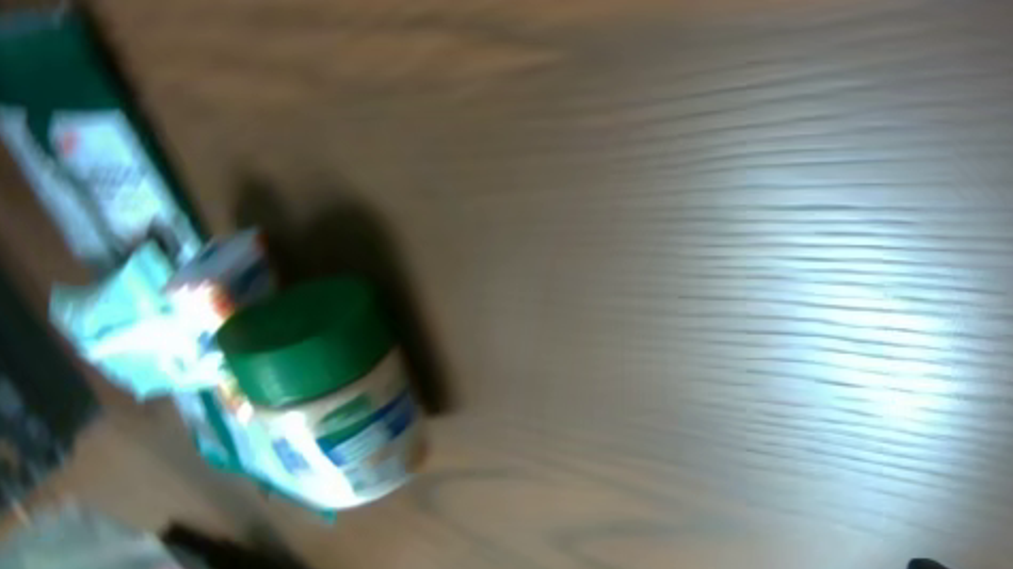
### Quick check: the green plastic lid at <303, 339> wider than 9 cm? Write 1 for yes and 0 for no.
0

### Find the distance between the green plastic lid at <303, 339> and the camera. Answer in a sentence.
From where the picture was taken, the green plastic lid at <303, 339> is about 26.0 cm away.

